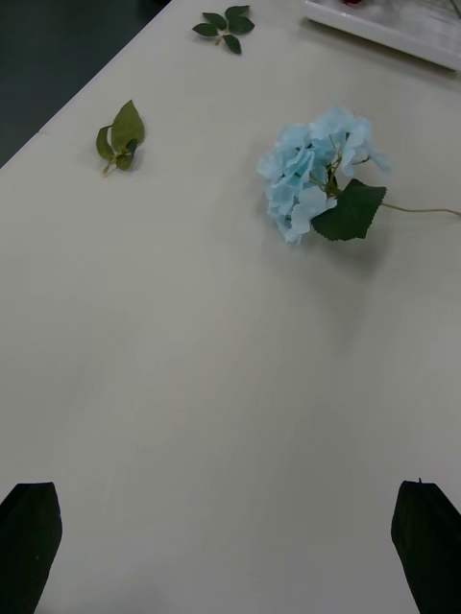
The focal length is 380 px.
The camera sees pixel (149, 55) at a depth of 60.3cm.
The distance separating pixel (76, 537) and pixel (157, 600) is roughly 8.2cm.
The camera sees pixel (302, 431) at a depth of 37.0cm.
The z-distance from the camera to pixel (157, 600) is 29.8cm.
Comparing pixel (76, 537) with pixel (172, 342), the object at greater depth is pixel (172, 342).
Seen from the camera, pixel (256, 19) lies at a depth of 68.9cm.
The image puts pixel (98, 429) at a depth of 34.9cm.
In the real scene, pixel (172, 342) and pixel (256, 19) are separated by 65.2cm, point to point.
